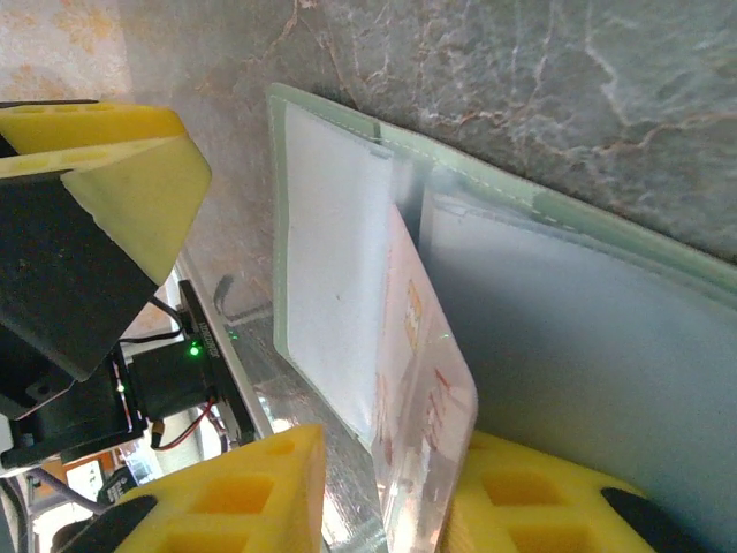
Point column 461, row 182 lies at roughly 8.6 centimeters from the camera.
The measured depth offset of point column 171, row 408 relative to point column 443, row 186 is 29.5 centimeters.
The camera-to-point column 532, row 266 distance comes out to 7.6 centimeters.
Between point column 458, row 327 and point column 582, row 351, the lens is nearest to point column 582, row 351.
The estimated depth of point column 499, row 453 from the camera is 7.5 centimeters.
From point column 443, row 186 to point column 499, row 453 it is 5.0 centimeters.
